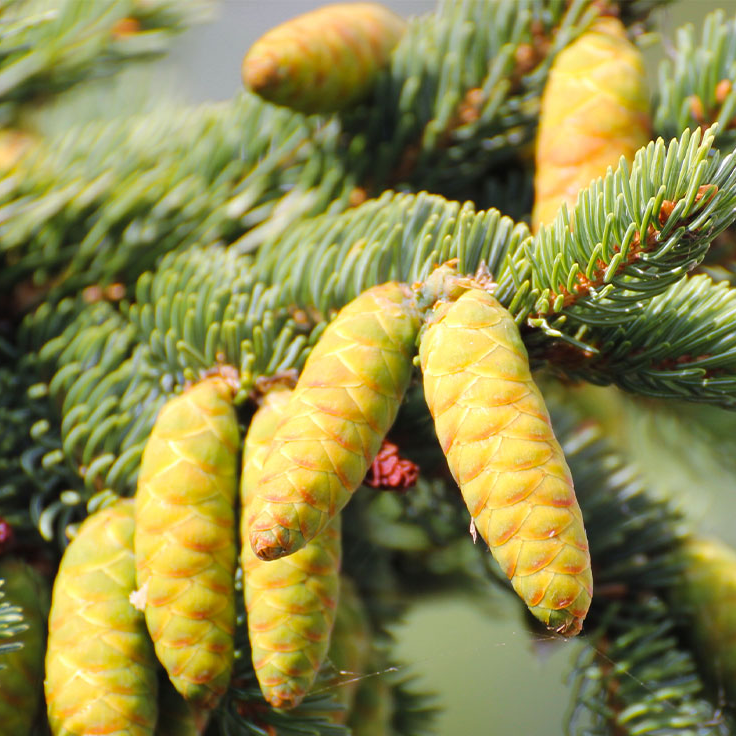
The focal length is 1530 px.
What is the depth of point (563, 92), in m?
0.285
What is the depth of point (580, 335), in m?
0.252
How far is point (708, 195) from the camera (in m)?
0.221
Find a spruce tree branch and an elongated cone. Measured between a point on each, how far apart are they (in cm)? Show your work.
Spruce tree branch: pixel (637, 691), depth ≈ 28.7 cm
Elongated cone: pixel (508, 457), depth ≈ 21.9 cm
Gap in the image plane ≈ 5.3 cm
Depth gap = 28.7 - 21.9 = 6.8 cm
Distance = sqrt(gap in the image plane^2 + depth gap^2) = sqrt(5.3^2 + 6.8^2) = 8.6 cm
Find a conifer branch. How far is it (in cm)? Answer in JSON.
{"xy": [694, 346], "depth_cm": 25.1}
